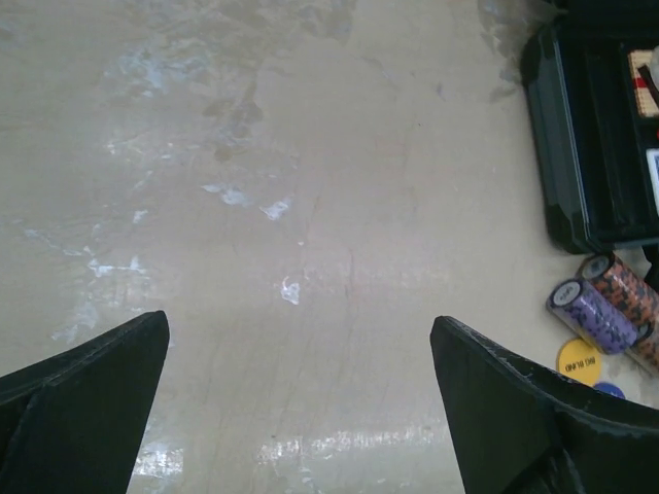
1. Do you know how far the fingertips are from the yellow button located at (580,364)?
15.1 inches
